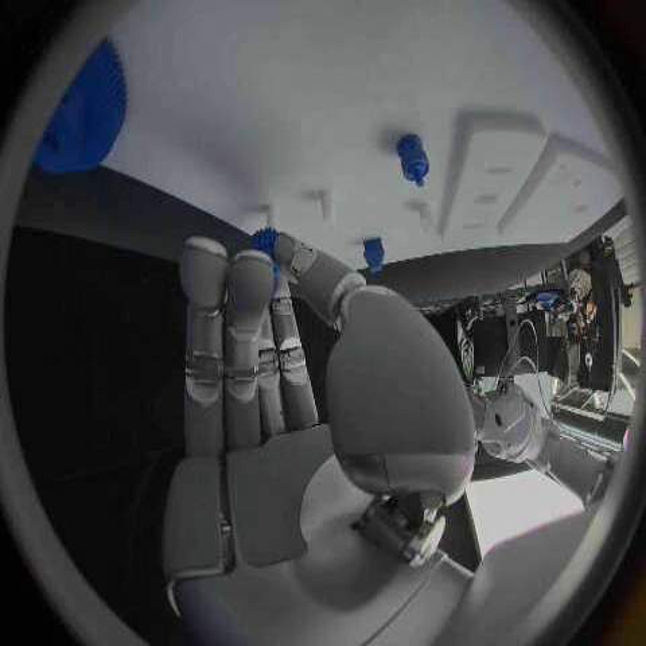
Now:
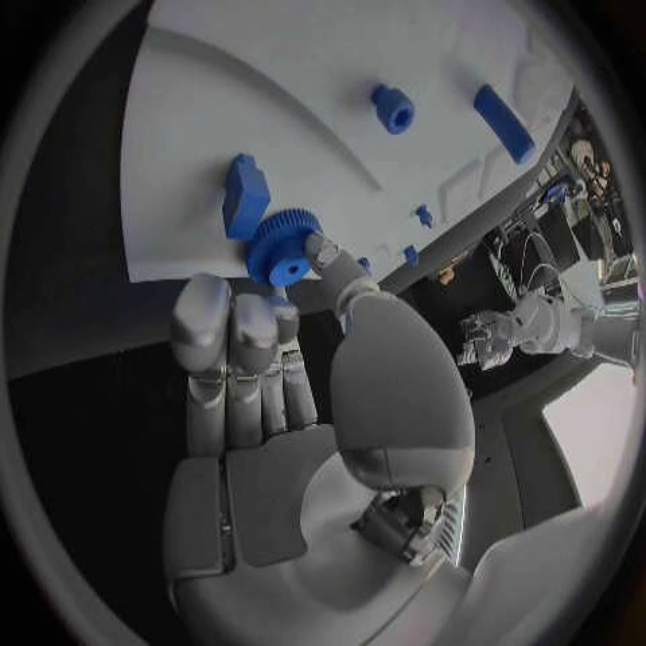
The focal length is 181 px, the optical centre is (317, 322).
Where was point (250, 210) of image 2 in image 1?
moved
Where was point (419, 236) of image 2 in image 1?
[394, 227]
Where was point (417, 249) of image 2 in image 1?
[388, 256]
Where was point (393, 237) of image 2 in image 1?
[344, 189]
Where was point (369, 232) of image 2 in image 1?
[278, 126]
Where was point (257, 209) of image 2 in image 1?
moved
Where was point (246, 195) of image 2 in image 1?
moved
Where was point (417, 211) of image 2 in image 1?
[401, 145]
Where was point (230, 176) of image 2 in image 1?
moved
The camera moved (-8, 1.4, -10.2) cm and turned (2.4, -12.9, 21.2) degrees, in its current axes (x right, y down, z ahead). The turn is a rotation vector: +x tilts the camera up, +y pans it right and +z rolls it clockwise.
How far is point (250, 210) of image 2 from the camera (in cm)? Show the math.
In image 1: it moved, so can't triangulate
Depth ≈ 6.2 cm
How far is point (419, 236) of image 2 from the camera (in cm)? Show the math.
In image 1: (394, 227)
Lens distortion: too large to triangulate
Depth ≈ 23.6 cm
